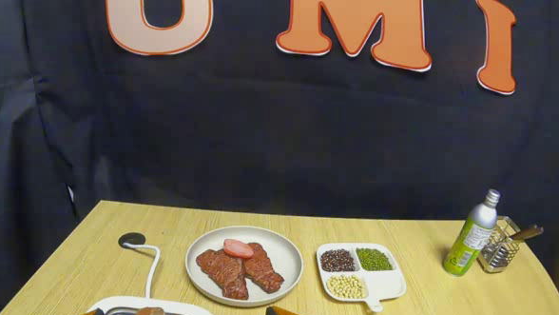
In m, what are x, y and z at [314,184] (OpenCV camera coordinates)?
(0.091, 0.075, 0.796)

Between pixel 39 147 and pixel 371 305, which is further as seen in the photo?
pixel 39 147

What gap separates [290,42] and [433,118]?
16.05 inches

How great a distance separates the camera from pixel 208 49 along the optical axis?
66.8 centimetres

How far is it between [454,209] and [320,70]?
1.939 ft

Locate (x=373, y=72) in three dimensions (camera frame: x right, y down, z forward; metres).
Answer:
(0.228, -0.223, 0.683)

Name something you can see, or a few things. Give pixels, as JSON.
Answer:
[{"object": "green bottle", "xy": [471, 234]}]

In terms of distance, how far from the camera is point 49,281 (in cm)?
36.8

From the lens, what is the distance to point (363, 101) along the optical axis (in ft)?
2.335

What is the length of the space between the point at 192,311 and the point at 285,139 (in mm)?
575

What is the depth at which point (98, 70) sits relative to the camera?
0.698 meters

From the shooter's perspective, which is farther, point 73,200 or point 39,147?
point 73,200

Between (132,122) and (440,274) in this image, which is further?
(132,122)

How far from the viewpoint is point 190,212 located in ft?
2.140

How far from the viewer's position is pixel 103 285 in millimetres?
395

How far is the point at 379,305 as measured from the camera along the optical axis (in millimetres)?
430

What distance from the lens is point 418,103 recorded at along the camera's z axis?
71.0 centimetres

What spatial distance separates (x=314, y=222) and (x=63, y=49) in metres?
0.818
